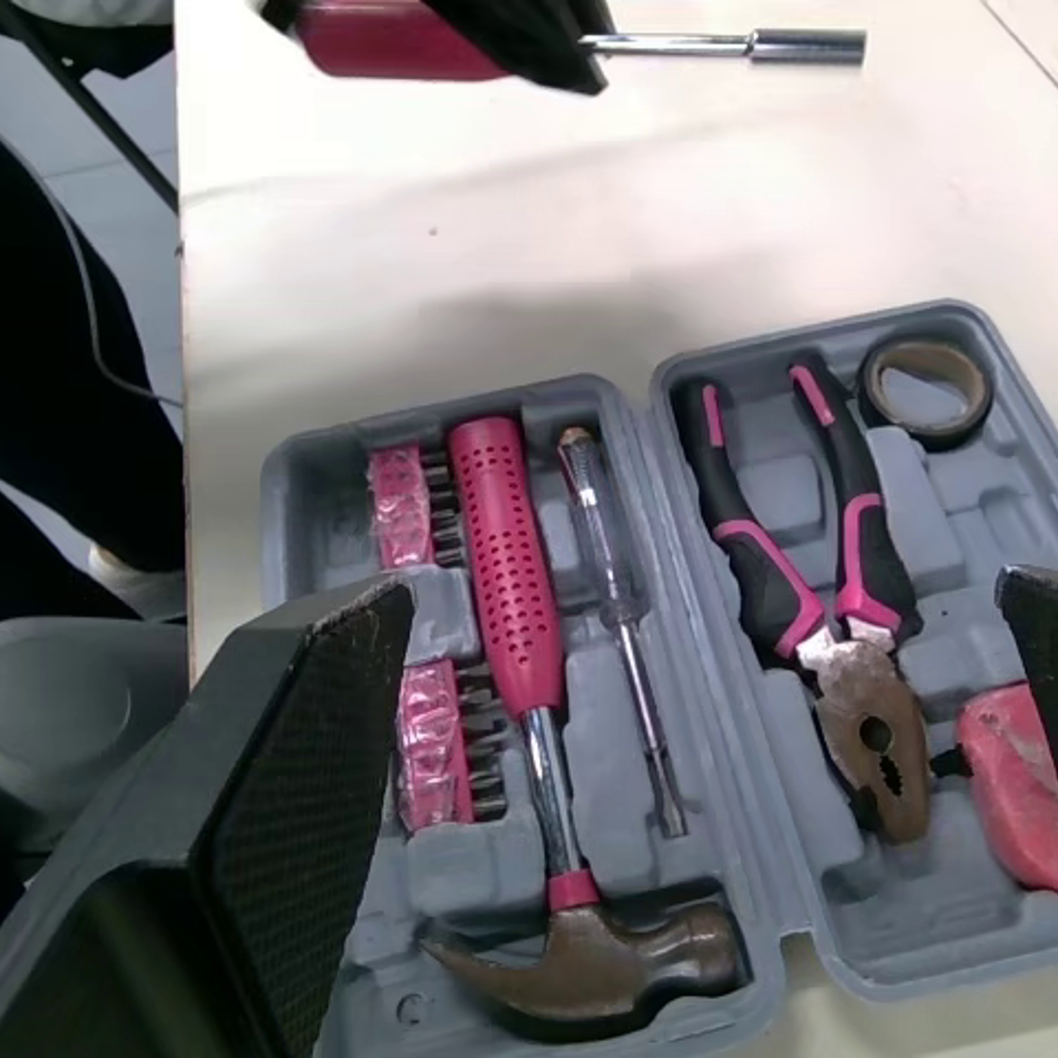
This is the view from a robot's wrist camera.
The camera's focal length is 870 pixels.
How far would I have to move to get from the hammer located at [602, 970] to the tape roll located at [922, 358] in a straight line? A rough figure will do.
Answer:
213 mm
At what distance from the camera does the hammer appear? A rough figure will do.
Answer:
204 mm
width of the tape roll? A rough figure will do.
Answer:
42 mm
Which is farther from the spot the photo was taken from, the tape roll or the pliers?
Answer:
the tape roll
